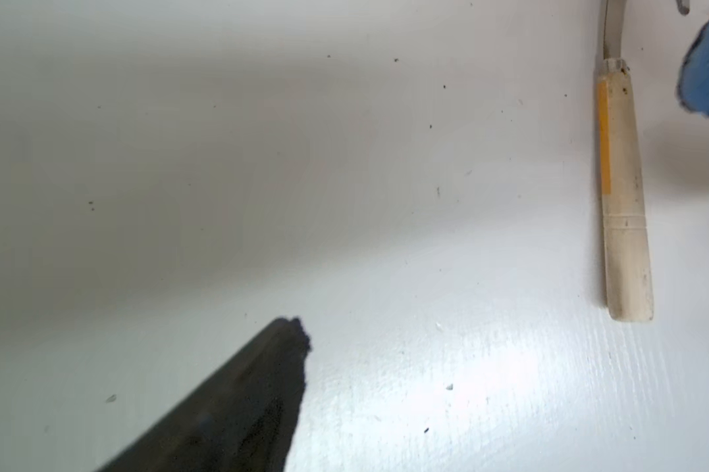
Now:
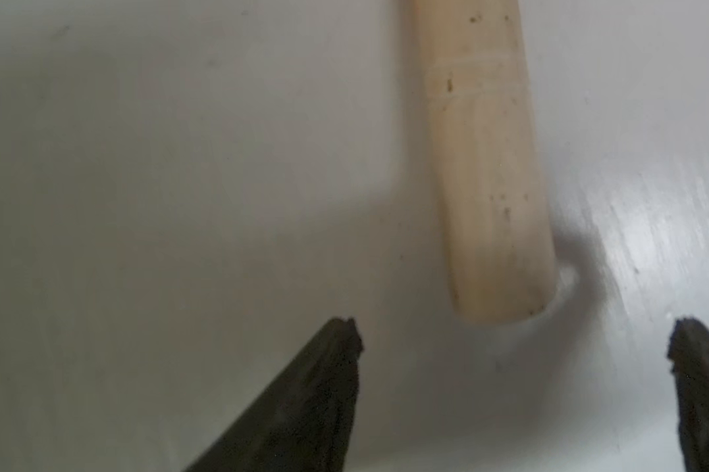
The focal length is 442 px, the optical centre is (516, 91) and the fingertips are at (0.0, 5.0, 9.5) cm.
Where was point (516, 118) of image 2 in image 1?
[639, 242]
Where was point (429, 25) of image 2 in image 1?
[611, 201]
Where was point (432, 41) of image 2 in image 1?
[619, 205]
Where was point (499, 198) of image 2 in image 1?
[642, 270]
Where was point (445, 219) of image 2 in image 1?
[616, 276]
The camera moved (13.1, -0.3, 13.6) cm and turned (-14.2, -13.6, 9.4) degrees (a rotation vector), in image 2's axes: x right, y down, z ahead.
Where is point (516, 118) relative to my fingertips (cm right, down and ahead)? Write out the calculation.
Same point in image 1: (639, 242)
Lens distortion: small
Without the rotation = (639, 242) rotated by (14.2, 13.6, -9.4) degrees = (769, 105)
Parallax in x = 769 − 516 = 253 px
Pixels from centre = 769 − 516 = 253 px
Depth = (focal length × move right − pixels from centre × move ahead) / parallax = (442 × 13.1 − 253 × 13.6) / 253 = (5790.2 − 3440.8) / 253 = 2349.4 / 253 = 9.3 cm
Right of the camera = (x − centre x) × depth / focal length = (516 − 516) × 9.3 / 442 = 0.0 cm
Down from the camera = (y − centre y) × depth / focal length = (118 − 91) × 9.3 / 442 = 0.6 cm
Offset = (right, down, depth) − fingertips = (0.0, 0.6, 9.3) − (0.0, 5.0, 9.5) = (0.0, -4.4, -0.2) cm
Would the fingertips close on that exact spot? no
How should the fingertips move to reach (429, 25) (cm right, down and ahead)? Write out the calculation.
Same point in image 1: (611, 201)
Lens distortion: small
Without the rotation = (611, 201) rotated by (14.2, 13.6, -9.4) degrees = (734, 67)
Parallax in x = 734 − 429 = 305 px
Pixels from centre = 734 − 516 = 218 px
Depth = (focal length × move right − pixels from centre × move ahead) / parallax = (442 × 13.1 − 218 × 13.6) / 305 = (5790.2 − 2964.8) / 305 = 2825.4 / 305 = 9.3 cm
Right of the camera = (x − centre x) × depth / focal length = (429 − 516) × 9.3 / 442 = -1.8 cm
Down from the camera = (y − centre y) × depth / focal length = (25 − 91) × 9.3 / 442 = -1.4 cm
Offset = (right, down, depth) − fingertips = (-1.8, -1.4, 9.3) − (0.0, 5.0, 9.5) = (-1.8, -6.4, -0.2) cm
Would the fingertips close on that exact spot? no
